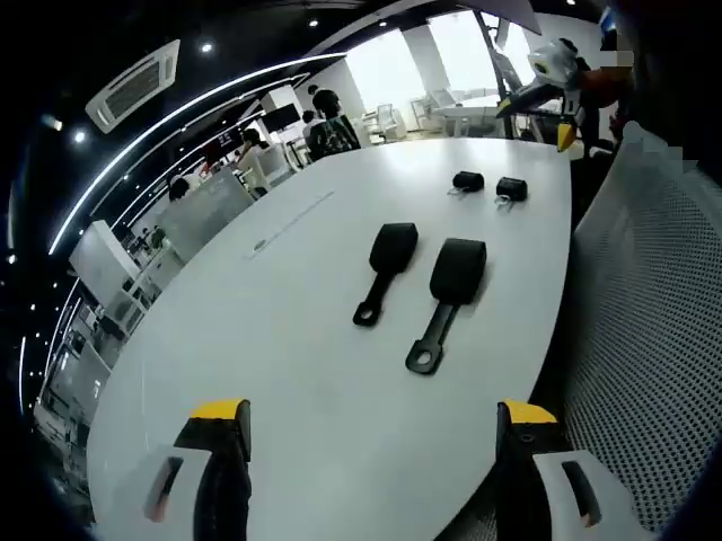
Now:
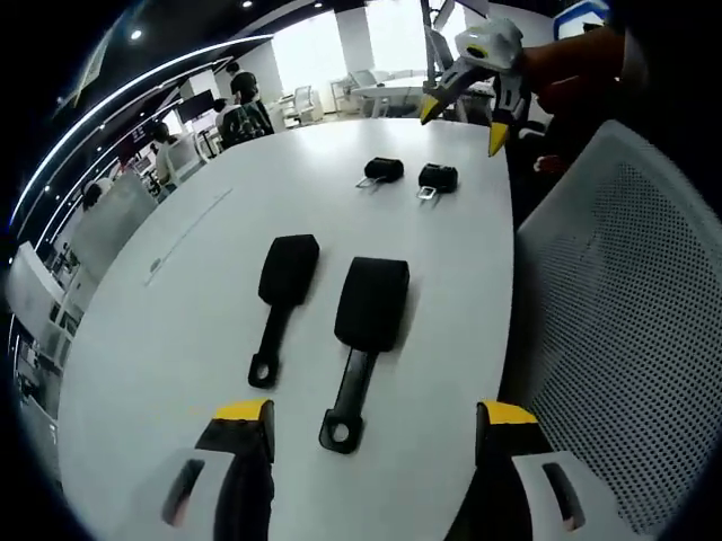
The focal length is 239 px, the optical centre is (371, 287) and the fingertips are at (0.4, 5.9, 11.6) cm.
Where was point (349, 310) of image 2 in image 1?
[441, 271]
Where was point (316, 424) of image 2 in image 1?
[405, 350]
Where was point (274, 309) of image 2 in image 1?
[380, 274]
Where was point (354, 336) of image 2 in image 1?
[444, 290]
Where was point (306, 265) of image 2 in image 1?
[411, 242]
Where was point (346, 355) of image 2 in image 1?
[435, 305]
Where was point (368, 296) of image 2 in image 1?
[456, 262]
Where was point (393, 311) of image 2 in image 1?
[473, 276]
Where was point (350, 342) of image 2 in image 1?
[439, 296]
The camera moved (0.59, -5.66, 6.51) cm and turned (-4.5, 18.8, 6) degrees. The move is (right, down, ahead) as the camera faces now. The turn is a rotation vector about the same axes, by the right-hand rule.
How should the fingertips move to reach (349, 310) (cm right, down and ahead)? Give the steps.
Match in image 1: (441, 271)
Lens distortion: small
With the camera's turn undone = (441, 271) rotated by (4.5, -18.8, -6) degrees = (358, 250)
Disparity in y = 250 − 310 = -60 px
Pixels from centre = 250 − 287 = -37 px
Depth = (focal length × move down − pixels from centre × move ahead) ÷ disparity = (239 × (-5.66) − (-37) × 6.51) ÷ (-60) = (-1352.74 − (-240.87)) ÷ (-60) = -1111.87 ÷ (-60) = 18.5 cm
Right of the camera = (x − centre x) × depth ÷ focal length = (349 − 371) × 18.5 ÷ 239 = -1.7 cm
Down from the camera = (y − centre y) × depth ÷ focal length = (310 − 287) × 18.5 ÷ 239 = 1.8 cm
Offset = (right, down, depth) − fingertips = (-1.7, 1.8, 18.5) − (0.4, 5.9, 11.6) = (-2.1, -4.1, 6.9) cm
If I closed now, would that point be between the fingertips? no
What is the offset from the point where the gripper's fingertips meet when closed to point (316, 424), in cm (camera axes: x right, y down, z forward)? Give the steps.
Match in image 1: (405, 350)
Lens distortion: too large to triangulate
Depth by eye ≈ 15.5 cm
Right of the camera ≈ -4.2 cm
Down from the camera ≈ 10.2 cm
Offset = (right, down, depth) − fingertips = (-4.2, 10.2, 15.5) − (0.4, 5.9, 11.6) = (-4.6, 4.3, 3.9) cm
If I closed now, would that point be between the fingertips? no
